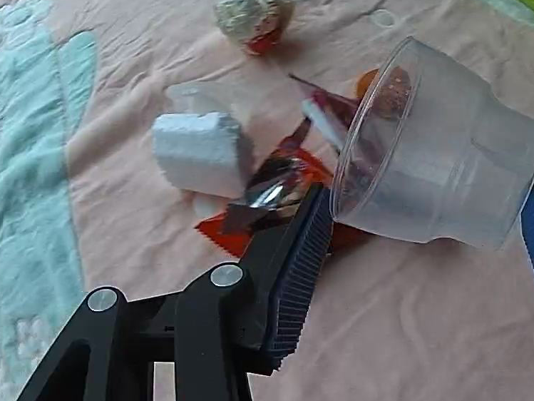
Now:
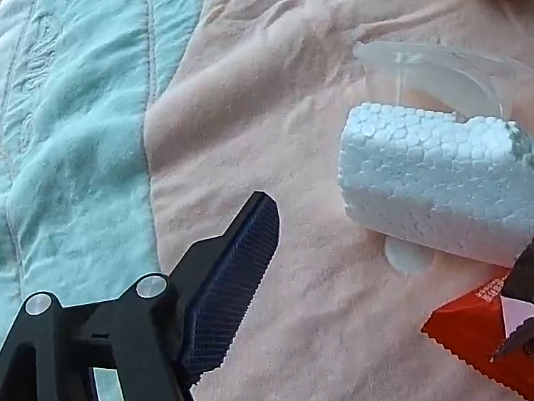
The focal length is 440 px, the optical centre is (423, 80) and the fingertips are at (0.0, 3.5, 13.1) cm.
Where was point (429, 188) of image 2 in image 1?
[188, 150]
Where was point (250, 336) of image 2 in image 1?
[123, 260]
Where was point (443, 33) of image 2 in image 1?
[231, 81]
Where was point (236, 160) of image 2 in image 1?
[115, 165]
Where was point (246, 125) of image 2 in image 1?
[120, 146]
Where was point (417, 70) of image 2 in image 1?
[190, 98]
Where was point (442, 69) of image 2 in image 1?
[208, 97]
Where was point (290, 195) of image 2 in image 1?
[142, 180]
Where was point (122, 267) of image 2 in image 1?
[54, 233]
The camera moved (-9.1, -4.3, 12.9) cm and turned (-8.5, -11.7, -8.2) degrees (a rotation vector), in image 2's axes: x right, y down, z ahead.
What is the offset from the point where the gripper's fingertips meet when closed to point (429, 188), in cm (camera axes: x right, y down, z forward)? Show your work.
Match in image 1: (188, 150)
Lens distortion: too large to triangulate
Depth ≈ 12.1 cm
Right of the camera = (x − centre x) × depth ÷ focal length = (429 − 423) × 12.1 ÷ 440 = 0.2 cm
Down from the camera = (y − centre y) × depth ÷ focal length = (188 − 80) × 12.1 ÷ 440 = 3.0 cm
Offset = (right, down, depth) − fingertips = (0.2, 3.0, 12.1) − (0.0, 3.5, 13.1) = (0.2, -0.5, -1.0) cm
If I closed now, would that point be between the fingertips? yes
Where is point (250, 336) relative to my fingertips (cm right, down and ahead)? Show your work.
Match in image 1: (123, 260)
Lens distortion: large, but it mostly cancels out here
With the camera's turn undone = (123, 260) rotated by (8.5, 11.7, 8.2) degrees = (234, 141)
Shift in y = 141 − 336 = -195 px
Pixels from centre = 141 − 80 = 61 px
Depth = (focal length × move down − pixels from centre × move ahead) ÷ shift = (440 × (-4.3) − 61 × 12.9) ÷ (-195) = (-1892 − 786.9) ÷ (-195) = -2678.9 ÷ (-195) = 13.7 cm
Right of the camera ≈ -6.6 cm
Down from the camera ≈ 9.7 cm
Offset = (right, down, depth) − fingertips = (-6.6, 9.7, 13.7) − (0.0, 3.5, 13.1) = (-6.6, 6.2, 0.6) cm
If I closed now, would that point be between the fingertips? no
